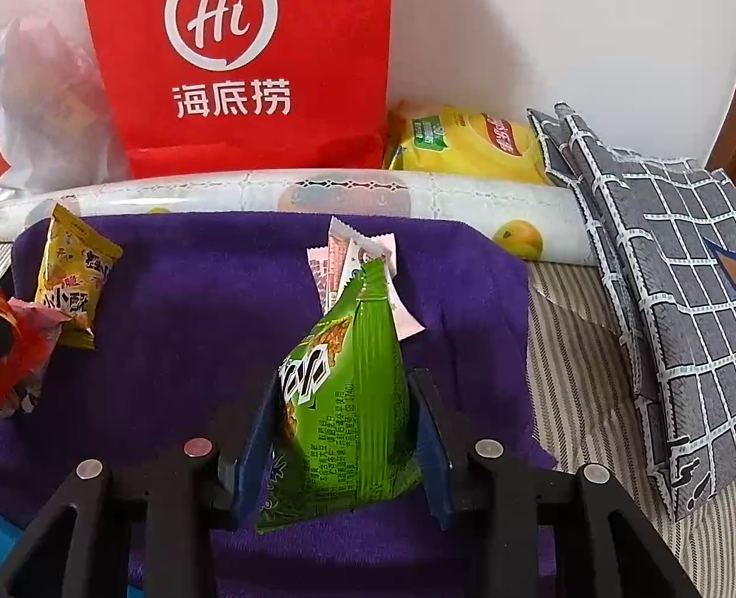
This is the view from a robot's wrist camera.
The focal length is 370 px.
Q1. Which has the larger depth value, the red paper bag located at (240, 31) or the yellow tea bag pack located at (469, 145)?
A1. the yellow tea bag pack

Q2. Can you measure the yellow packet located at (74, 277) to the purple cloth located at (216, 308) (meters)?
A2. 0.09 m

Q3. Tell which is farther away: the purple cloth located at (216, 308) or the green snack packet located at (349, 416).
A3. the purple cloth

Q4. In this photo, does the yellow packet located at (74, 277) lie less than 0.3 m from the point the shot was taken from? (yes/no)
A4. yes

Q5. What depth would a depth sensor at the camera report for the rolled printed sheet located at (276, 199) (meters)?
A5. 0.22 m

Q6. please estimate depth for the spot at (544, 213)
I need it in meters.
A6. 0.23 m

